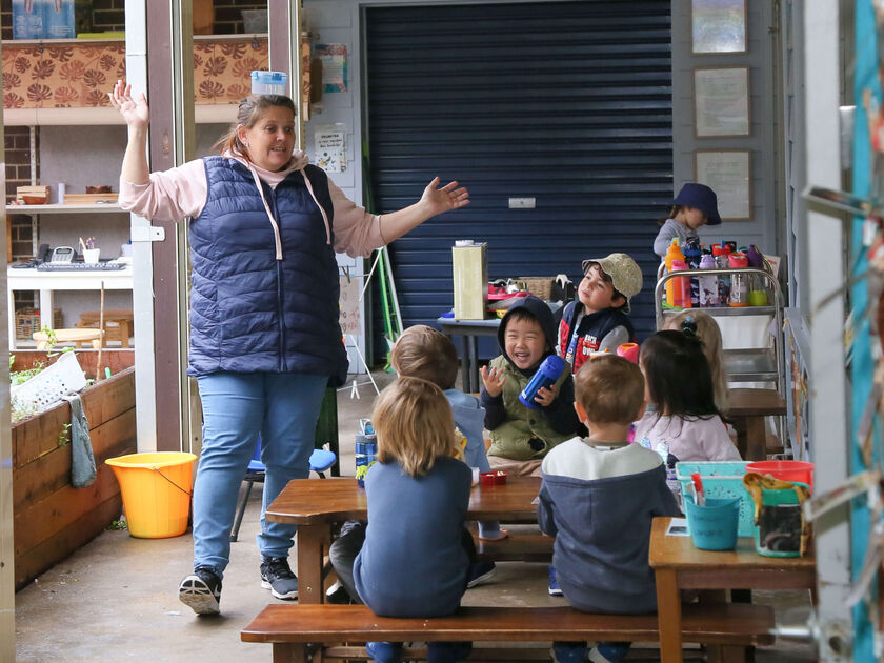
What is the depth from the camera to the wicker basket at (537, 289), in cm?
852.3
